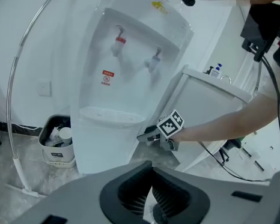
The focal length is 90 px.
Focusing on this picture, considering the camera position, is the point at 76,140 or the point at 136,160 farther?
the point at 136,160

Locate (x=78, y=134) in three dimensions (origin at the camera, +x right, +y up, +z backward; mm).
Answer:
(-237, -79, -313)

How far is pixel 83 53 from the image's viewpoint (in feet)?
0.66

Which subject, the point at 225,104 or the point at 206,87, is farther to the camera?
the point at 206,87

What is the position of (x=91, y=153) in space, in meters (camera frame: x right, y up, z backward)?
(-0.234, -0.185, -0.381)

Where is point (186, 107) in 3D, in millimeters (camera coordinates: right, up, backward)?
(332, 40, -604)

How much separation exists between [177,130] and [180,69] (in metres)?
0.56

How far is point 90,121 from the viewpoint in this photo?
0.28 m

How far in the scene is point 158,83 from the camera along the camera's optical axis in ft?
1.09

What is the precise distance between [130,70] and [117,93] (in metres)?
0.09

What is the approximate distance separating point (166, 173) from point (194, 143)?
0.55m

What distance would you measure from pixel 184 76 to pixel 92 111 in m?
0.66

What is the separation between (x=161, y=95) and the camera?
35.1 cm

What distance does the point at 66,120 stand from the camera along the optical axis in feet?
1.72

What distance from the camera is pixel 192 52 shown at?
1.950 feet

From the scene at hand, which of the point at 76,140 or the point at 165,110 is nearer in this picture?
the point at 76,140

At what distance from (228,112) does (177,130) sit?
0.34m

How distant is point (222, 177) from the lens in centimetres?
76.5

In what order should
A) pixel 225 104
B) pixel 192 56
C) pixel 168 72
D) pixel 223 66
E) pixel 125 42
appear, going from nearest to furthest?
pixel 125 42 < pixel 168 72 < pixel 225 104 < pixel 192 56 < pixel 223 66

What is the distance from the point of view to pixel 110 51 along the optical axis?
0.24 metres

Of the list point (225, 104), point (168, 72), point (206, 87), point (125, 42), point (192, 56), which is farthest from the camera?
point (192, 56)

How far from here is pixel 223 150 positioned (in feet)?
3.86

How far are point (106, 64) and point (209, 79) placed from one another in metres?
0.57
